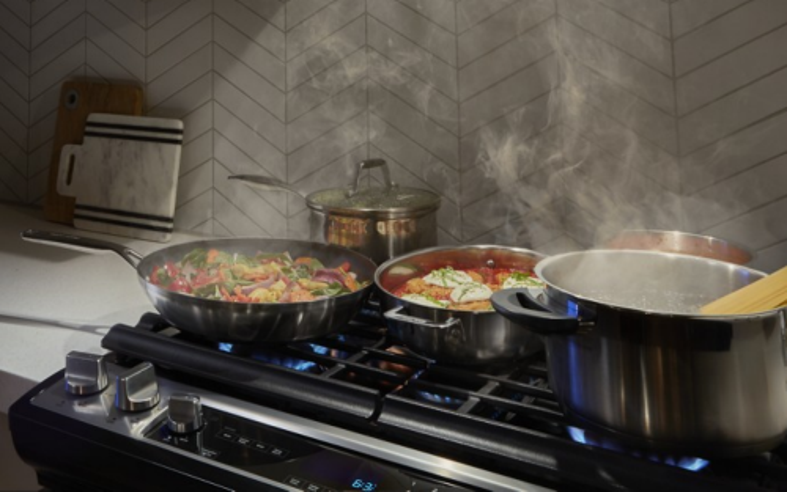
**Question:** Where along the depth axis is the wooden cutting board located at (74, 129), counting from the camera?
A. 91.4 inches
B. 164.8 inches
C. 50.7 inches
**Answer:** A.

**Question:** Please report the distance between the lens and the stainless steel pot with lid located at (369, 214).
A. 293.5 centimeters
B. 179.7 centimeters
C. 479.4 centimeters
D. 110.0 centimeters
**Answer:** B.

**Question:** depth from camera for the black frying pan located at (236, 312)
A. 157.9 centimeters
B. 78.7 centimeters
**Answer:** A.

